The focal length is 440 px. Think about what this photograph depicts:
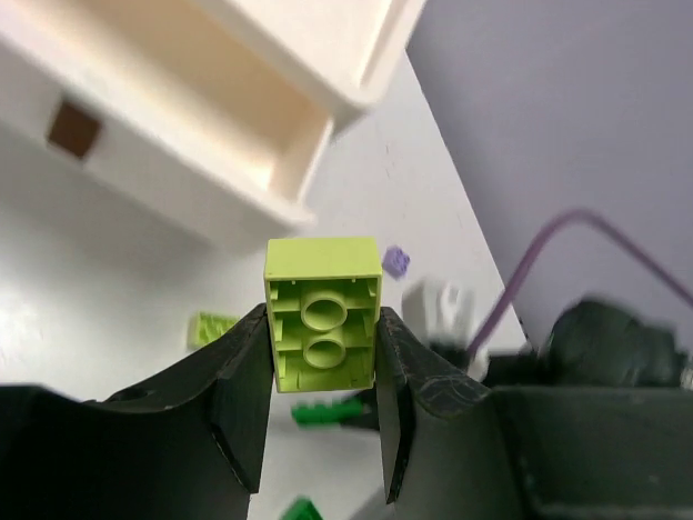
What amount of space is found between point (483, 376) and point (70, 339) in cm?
33.6

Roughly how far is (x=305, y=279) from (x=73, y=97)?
172 millimetres

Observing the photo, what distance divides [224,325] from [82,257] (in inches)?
5.56

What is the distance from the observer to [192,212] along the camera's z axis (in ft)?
0.905

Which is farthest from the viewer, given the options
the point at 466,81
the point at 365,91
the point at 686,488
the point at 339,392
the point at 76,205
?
the point at 466,81

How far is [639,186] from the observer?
671 millimetres

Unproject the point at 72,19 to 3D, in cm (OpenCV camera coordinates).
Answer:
(-16.9, -14.8, 26.6)

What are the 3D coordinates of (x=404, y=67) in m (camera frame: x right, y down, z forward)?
(0.105, -0.347, 0.788)

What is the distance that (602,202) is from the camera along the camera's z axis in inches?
28.02

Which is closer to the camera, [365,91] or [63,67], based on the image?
[63,67]

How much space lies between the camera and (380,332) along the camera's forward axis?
122 mm

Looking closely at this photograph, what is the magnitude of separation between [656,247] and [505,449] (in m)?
0.794

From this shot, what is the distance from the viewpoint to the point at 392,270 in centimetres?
61.8

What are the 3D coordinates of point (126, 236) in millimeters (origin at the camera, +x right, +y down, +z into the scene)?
(-210, -23, 411)

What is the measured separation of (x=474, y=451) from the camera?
47mm

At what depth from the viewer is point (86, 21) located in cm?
27.1

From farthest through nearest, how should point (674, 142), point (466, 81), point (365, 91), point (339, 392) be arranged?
point (466, 81) → point (674, 142) → point (339, 392) → point (365, 91)

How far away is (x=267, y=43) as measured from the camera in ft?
0.851

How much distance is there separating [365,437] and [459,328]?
12.25 inches

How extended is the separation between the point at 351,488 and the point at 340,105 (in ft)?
1.378

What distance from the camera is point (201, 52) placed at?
284 mm

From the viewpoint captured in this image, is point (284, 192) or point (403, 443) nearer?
point (403, 443)

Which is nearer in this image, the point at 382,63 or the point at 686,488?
the point at 686,488
